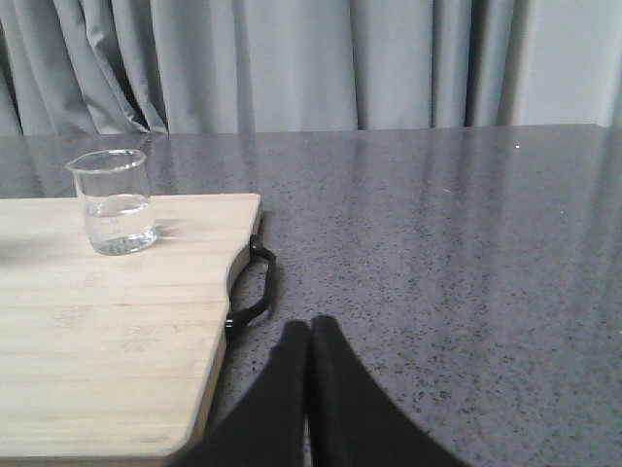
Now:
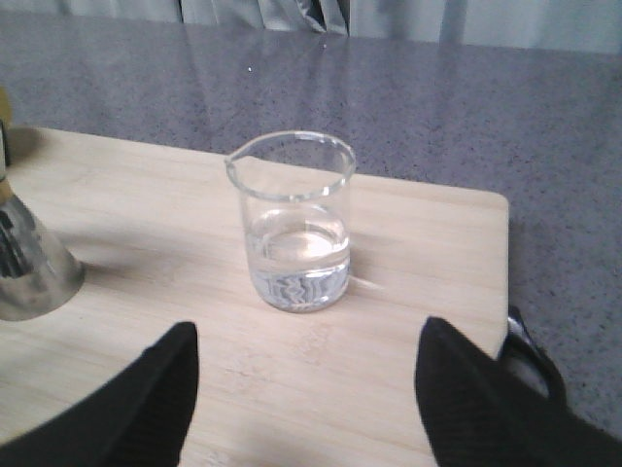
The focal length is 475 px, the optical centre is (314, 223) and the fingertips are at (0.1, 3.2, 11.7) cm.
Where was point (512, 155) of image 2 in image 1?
[276, 183]
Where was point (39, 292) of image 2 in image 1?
out of view
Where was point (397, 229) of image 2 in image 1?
[191, 214]
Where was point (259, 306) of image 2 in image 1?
[96, 256]
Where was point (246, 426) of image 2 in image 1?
[90, 296]
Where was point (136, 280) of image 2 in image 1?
[8, 259]
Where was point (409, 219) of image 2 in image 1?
[199, 210]
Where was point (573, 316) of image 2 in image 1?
[295, 243]
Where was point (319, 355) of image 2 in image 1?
[135, 266]
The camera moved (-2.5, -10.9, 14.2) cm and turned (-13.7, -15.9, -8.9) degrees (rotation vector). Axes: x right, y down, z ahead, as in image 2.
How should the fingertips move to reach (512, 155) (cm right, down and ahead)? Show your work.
Match in image 1: (276, 183)
Lens distortion: small
Without the rotation = (276, 183) rotated by (13.7, 15.9, 8.9) degrees = (427, 67)
Parallax in y = 67 - 155 = -88 px
Pixels from centre = 67 - 223 = -156 px
Depth = (focal length × move down - pixels from centre × move ahead) / parallax = (475 × (-10.9) - (-156) × 14.2) / (-88) = (-5177.5 - (-2215.2)) / (-88) = -2962.3 / (-88) = 33.7 cm
Right of the camera = (x - centre x) × depth / focal length = (512 - 314) × 33.7 / 475 = 14.0 cm
Down from the camera = (y - centre y) × depth / focal length = (155 - 223) × 33.7 / 475 = -4.8 cm
Offset = (right, down, depth) - fingertips = (14.0, -4.8, 33.7) - (0.1, 3.2, 11.7) = (13.9, -8.0, 22.0) cm
Between the fingers? no
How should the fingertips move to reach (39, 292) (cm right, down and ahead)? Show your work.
Match in image 1: out of view, so can't triangulate
Depth ≈ 20.1 cm
Right of the camera = (x - centre x) × depth / focal length = (39 - 314) × 20.1 / 475 = -11.6 cm
Down from the camera = (y - centre y) × depth / focal length = (292 - 223) × 20.1 / 475 = 2.9 cm
Offset = (right, down, depth) - fingertips = (-11.6, 2.9, 20.1) - (0.1, 3.2, 11.7) = (-11.7, -0.3, 8.4) cm
Between the fingers? no
